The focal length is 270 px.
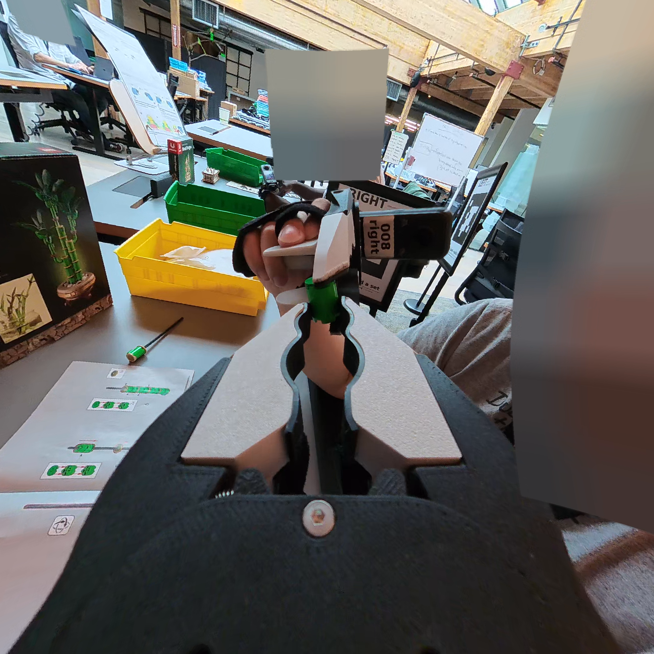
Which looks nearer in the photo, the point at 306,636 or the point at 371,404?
the point at 306,636

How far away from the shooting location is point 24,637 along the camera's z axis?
0.041 m

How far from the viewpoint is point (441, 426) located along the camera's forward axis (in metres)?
0.071

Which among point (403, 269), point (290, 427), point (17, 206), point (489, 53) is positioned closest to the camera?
point (290, 427)

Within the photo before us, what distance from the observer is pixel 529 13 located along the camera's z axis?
4751 millimetres

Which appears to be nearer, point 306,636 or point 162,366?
point 306,636

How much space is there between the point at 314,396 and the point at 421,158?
13.154 ft

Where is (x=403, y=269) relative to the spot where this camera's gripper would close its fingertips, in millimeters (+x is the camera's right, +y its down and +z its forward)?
(198, -135, 557)

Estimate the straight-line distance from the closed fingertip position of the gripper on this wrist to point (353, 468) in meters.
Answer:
0.331

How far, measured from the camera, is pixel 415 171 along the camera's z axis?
143.65 inches

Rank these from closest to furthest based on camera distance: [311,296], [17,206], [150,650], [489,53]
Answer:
[150,650], [311,296], [17,206], [489,53]

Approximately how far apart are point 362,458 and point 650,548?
308 mm

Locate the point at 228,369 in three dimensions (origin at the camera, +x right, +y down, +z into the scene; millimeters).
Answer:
(-32, 14, 90)

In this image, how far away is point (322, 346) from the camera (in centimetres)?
42.6

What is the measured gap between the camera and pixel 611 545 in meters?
0.226

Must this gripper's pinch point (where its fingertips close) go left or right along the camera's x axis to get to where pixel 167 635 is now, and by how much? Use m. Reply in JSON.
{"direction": "left", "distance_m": 0.022}

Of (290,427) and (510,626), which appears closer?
(510,626)

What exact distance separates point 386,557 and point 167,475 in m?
0.048

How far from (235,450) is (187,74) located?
281.94 inches

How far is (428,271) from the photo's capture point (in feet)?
11.146

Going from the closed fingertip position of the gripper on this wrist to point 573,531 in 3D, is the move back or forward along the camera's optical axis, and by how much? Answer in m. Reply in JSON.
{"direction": "forward", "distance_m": 0.098}

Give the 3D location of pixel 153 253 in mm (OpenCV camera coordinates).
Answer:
(-419, -178, 662)

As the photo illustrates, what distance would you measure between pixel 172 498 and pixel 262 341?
55 millimetres

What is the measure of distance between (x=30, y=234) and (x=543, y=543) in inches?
22.47

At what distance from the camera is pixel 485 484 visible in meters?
0.059

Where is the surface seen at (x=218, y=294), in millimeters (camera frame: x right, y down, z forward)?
(-234, -70, 595)

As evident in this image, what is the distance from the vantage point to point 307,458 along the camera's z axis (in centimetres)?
41.2
